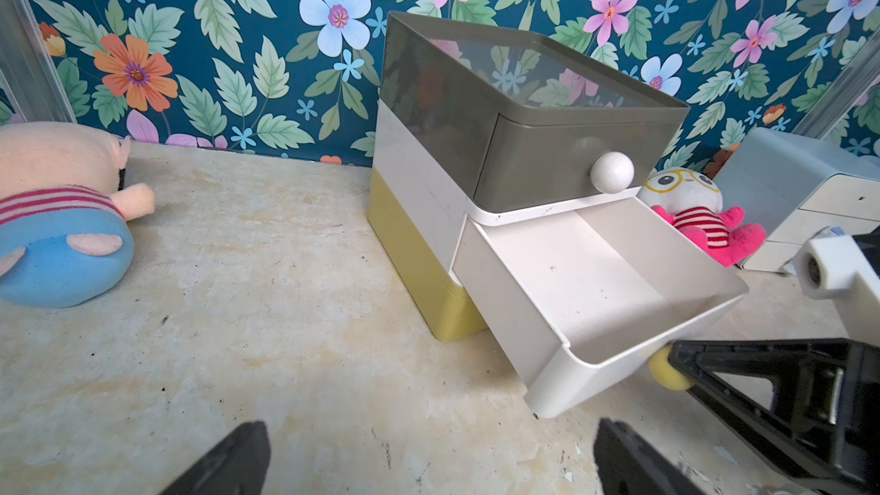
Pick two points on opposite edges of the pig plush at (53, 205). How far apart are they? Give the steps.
Actual size ≈ 15.2 cm
Edge pixels: (53, 122), (53, 307)
Apparent size = 307 − 122 = 185 px
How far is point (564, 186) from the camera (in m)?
0.26
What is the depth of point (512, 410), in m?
0.30
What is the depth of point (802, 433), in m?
0.17
